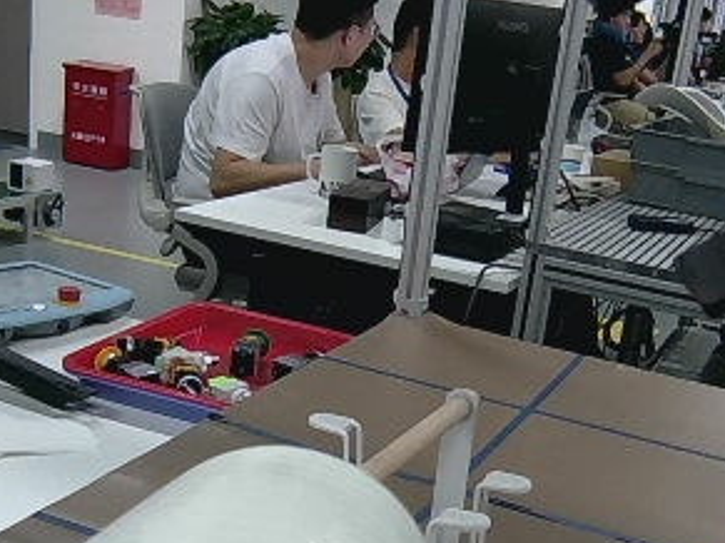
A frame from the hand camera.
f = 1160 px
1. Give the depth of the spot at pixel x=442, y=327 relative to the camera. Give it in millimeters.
1438
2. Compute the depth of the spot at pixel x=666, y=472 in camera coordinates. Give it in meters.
1.066
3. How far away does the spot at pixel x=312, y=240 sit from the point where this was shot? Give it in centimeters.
214.6
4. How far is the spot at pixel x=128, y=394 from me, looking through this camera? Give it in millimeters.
1234
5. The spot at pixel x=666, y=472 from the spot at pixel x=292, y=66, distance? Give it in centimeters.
214.3
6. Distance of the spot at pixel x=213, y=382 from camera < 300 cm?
Yes
